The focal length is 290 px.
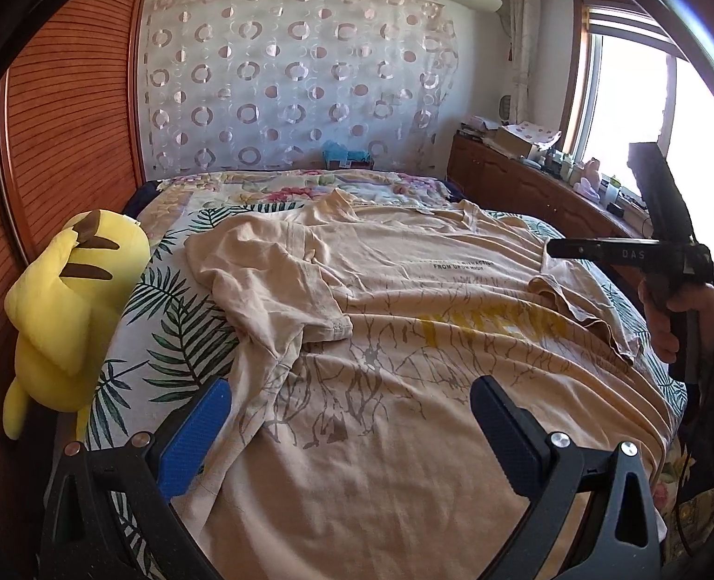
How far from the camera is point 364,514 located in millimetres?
112

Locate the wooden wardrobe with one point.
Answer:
(77,127)

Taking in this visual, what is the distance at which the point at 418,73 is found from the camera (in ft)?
5.221

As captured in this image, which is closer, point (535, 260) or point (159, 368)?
point (159, 368)

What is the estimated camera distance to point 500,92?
5.816 ft

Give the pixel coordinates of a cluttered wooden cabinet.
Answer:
[520, 173]

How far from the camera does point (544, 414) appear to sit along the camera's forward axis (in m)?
0.160

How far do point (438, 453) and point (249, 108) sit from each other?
204.3 centimetres

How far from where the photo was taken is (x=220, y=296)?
0.636 feet

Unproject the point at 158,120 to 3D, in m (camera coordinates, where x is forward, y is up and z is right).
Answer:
(1.348, 1.177, -1.338)

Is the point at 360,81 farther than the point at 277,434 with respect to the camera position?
Yes

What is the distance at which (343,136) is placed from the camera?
72.11 inches

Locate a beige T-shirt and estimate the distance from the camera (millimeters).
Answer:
(403, 322), 214 millimeters

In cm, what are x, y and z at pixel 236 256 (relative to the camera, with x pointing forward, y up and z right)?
(24.2, 3.1, -10.8)

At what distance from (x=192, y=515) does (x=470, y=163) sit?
7.462 feet

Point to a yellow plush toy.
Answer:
[73, 308]

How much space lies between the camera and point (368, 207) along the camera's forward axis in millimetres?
377

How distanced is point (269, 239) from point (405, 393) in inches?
7.59

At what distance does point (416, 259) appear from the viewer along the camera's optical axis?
0.983ft

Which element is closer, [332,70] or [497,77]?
[332,70]

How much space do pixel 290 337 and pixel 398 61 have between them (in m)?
2.135
